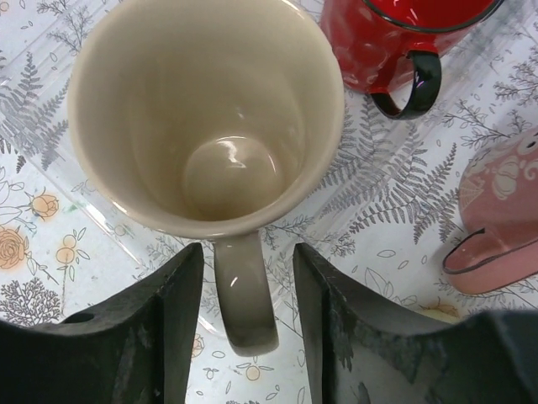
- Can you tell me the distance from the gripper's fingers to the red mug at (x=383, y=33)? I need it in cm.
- Approximately 13.6cm.
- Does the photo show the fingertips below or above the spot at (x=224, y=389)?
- Above.
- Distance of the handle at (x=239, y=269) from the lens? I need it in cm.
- Approximately 12.3cm.
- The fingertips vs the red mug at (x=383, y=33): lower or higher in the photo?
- Lower.
